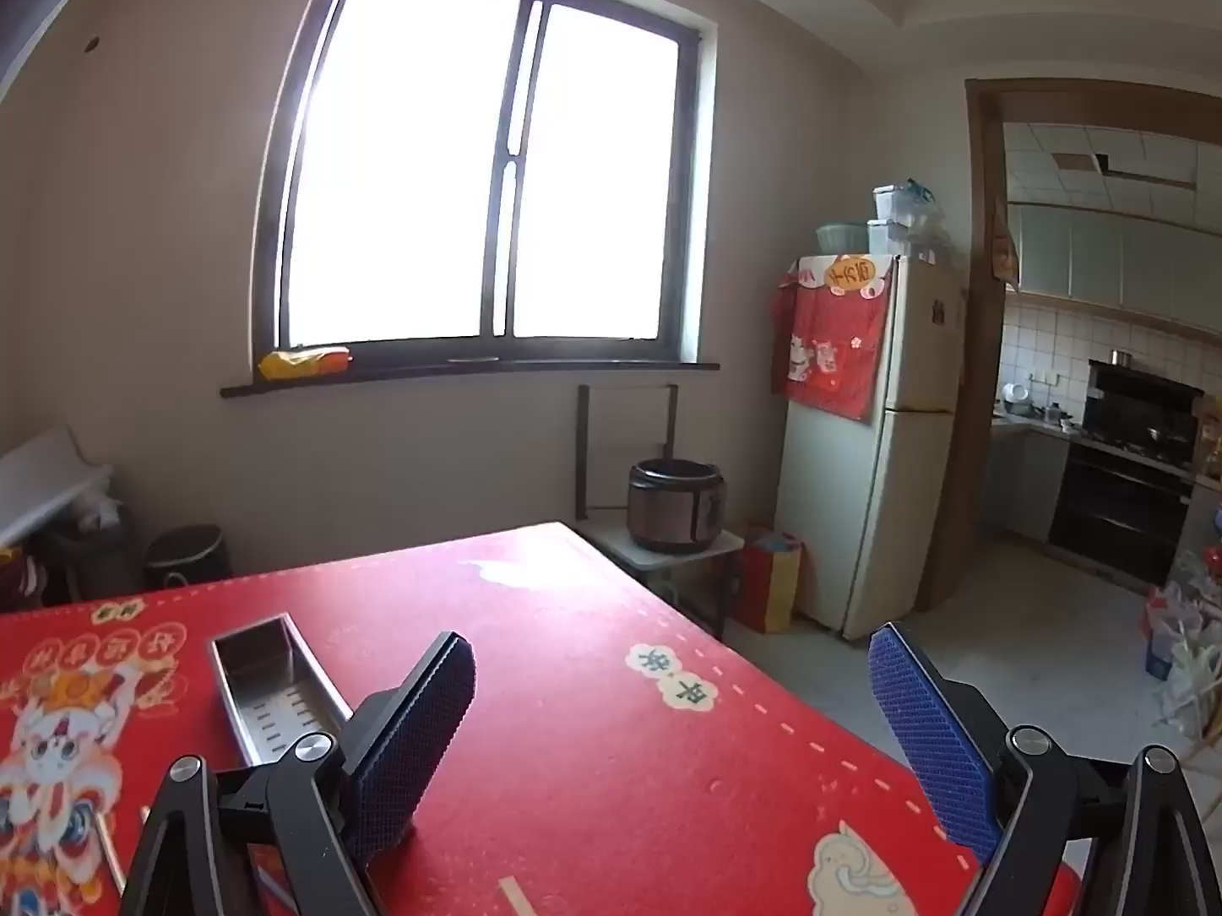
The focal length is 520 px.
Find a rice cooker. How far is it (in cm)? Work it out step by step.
Position in the image: (676, 503)
Edge pixels: (626, 502), (722, 509)
Apparent span = sqrt((722 - 626)**2 + (509 - 502)**2) = 96 px
Actual span ~ 26.3 cm
Depth = focal length * actual span / apparent span = 520 * 26.3 / 96 = 142.5 cm
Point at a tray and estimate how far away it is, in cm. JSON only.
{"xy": [266, 681], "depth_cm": 36.4}
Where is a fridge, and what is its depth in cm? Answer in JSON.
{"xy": [878, 443], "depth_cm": 159.5}
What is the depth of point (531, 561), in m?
0.672
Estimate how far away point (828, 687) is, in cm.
158.1
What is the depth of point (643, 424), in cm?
172.3
